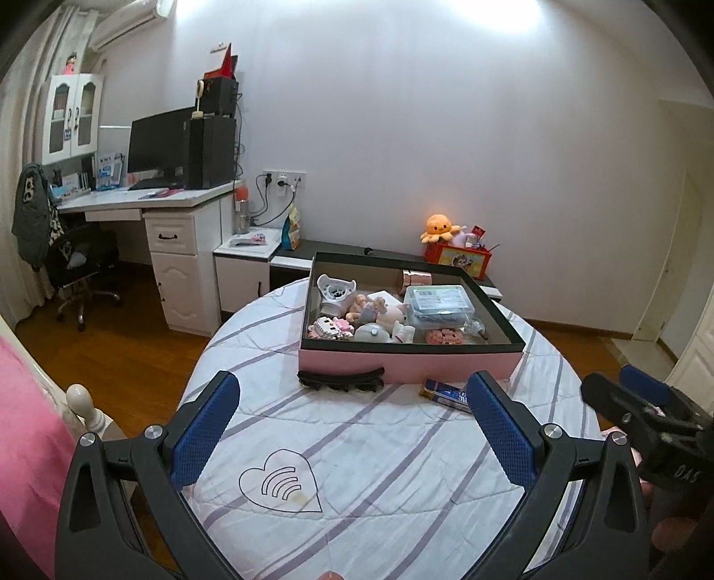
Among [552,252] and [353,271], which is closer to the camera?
[353,271]

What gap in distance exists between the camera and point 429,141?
4.177 ft

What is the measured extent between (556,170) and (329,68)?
1479mm

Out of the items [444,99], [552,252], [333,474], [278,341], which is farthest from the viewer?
[552,252]

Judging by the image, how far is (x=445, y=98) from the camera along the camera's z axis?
45.06 inches

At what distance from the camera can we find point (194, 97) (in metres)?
1.15

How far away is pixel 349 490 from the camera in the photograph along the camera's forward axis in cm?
18.5

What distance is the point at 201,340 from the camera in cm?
128.2

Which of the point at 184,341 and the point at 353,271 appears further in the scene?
the point at 184,341

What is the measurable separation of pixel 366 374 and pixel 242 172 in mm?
1505

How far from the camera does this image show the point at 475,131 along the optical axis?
1.22m

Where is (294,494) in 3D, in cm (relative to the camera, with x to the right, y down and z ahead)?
(-4.5, 16.1, 17.4)

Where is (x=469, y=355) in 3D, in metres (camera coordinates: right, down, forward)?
(0.137, 0.071, 0.291)

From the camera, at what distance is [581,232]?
140.7 cm

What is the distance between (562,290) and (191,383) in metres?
2.26

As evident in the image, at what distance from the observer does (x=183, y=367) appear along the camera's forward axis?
43.24 inches

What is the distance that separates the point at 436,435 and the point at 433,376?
0.08 metres
